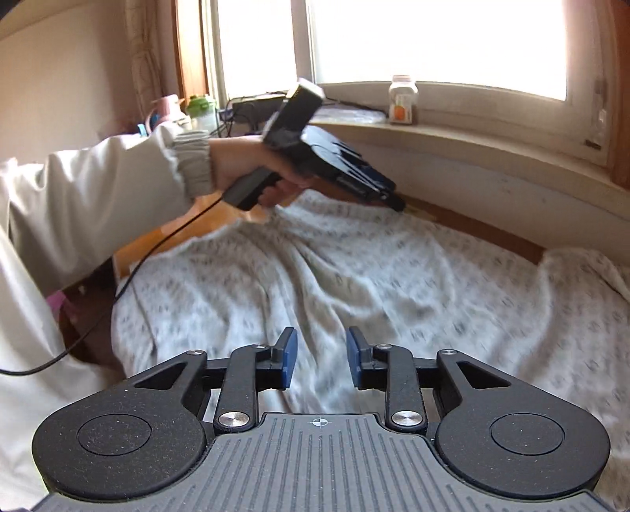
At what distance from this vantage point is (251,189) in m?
0.357

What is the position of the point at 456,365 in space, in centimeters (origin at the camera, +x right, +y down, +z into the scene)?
(4.1, 3.0, 7.8)

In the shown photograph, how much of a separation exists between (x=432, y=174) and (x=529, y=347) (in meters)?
0.290

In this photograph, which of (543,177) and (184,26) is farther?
(184,26)

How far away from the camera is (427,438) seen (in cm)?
5.4

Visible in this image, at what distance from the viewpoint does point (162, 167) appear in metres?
0.310

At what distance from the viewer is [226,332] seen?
0.745 feet

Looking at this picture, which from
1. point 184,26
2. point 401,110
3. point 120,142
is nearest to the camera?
point 120,142

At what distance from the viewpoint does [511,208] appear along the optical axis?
314 millimetres

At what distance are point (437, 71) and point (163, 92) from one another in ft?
5.120

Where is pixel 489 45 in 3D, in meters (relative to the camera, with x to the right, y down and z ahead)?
(0.278, -0.357, 0.321)

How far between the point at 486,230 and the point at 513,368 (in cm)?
21.5

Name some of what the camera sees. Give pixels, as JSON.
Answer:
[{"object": "black cable", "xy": [150, 252]}]

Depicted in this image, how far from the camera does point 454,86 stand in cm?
38.4

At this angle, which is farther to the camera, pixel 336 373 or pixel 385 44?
pixel 385 44

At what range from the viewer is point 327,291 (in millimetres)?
265

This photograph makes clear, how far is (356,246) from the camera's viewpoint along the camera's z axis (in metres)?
0.319
